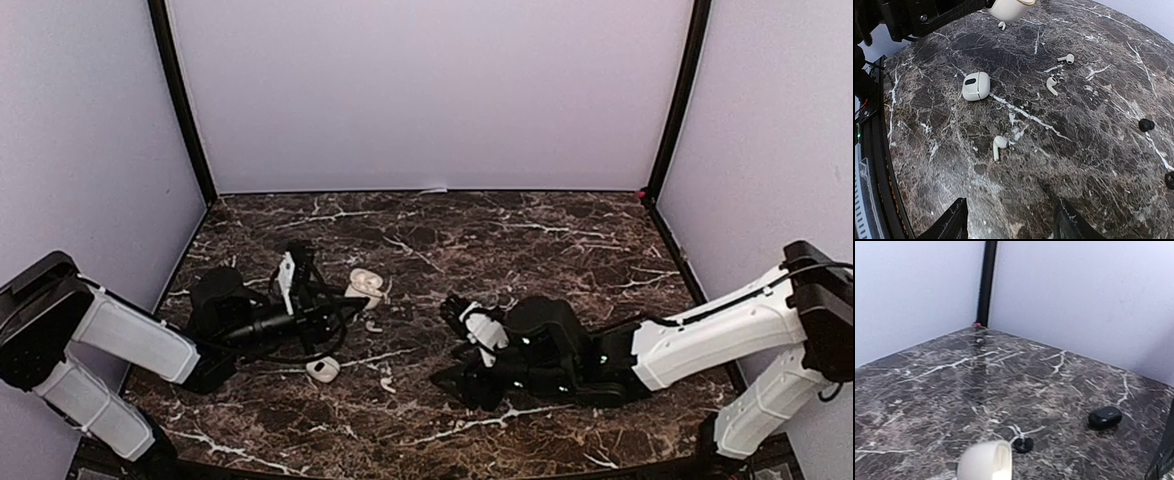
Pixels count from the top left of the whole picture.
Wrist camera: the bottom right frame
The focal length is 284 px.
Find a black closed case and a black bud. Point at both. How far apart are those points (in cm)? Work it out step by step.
Black closed case: pixel (1105, 415), depth ≈ 44.4 cm
Black bud: pixel (1023, 444), depth ≈ 37.7 cm
Difference in the image plane ≈ 13.4 cm
Depth difference = 44.4 - 37.7 = 6.7 cm
Straight-line distance = √(difference in the image plane² + depth difference²) = √(13.4² + 6.7²) = 15.0 cm
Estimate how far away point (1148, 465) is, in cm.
37.9
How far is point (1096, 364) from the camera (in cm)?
69.5
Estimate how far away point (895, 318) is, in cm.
59.8
